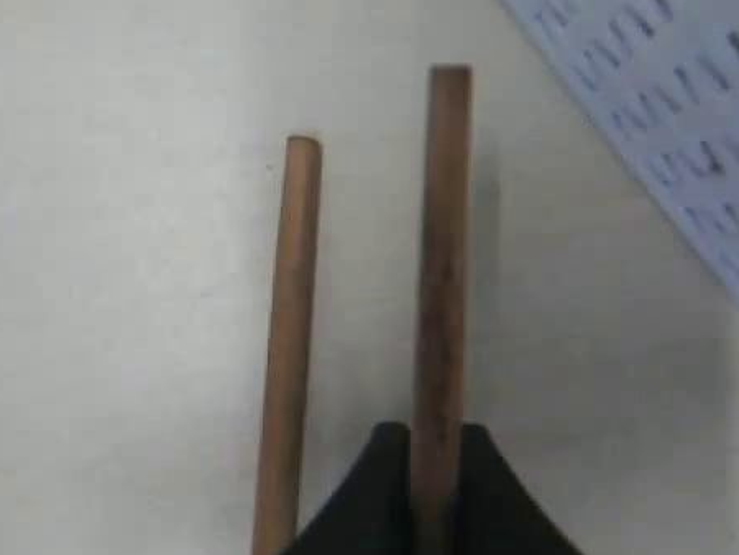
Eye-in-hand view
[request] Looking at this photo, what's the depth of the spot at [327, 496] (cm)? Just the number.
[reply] 13.5
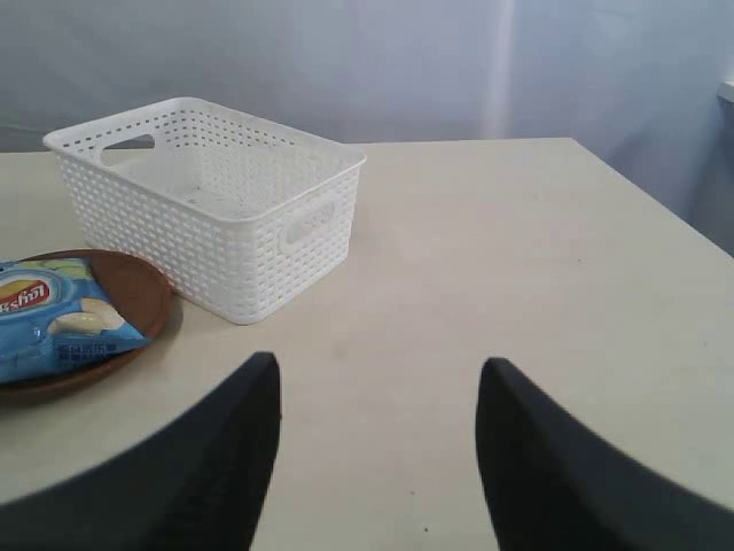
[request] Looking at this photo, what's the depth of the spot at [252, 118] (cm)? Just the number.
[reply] 50.9
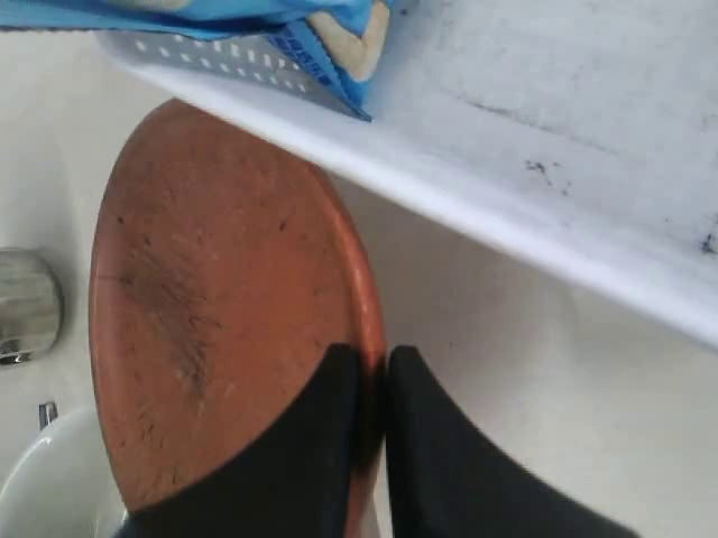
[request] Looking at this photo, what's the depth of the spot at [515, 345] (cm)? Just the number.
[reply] 18.5
